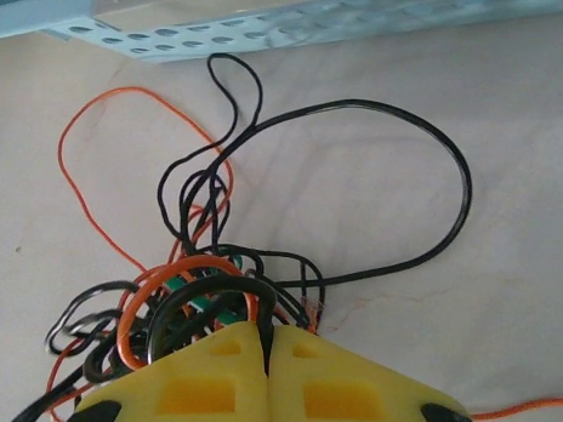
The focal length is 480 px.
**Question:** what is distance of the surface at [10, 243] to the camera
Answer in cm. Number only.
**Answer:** 27.6

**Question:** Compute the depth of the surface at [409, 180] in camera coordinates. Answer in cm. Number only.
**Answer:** 16.7

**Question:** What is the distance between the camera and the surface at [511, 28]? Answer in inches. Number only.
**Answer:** 6.0

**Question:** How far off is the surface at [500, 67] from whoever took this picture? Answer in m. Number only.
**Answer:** 0.154

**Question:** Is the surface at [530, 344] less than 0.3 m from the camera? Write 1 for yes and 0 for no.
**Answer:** 1

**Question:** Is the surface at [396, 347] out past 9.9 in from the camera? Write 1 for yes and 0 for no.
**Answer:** 0

